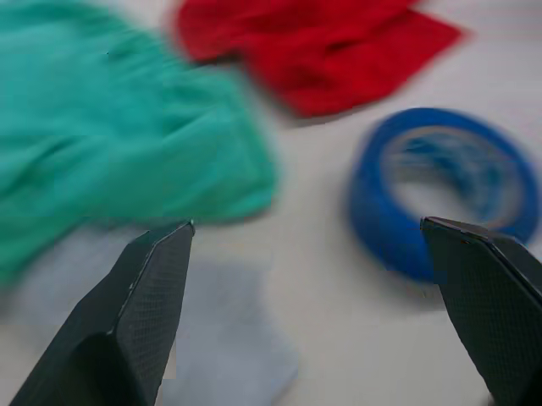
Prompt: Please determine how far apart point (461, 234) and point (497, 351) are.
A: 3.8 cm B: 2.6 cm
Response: B

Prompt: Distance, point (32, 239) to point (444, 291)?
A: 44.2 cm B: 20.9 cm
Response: B

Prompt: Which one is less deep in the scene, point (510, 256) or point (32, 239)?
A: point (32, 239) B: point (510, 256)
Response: B

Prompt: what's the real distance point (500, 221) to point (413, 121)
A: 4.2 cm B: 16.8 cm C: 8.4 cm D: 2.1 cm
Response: C

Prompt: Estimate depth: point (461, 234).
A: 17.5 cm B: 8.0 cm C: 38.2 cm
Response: B

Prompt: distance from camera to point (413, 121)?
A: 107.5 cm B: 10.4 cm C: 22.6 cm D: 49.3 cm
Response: C

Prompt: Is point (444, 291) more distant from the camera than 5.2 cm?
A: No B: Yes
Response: B

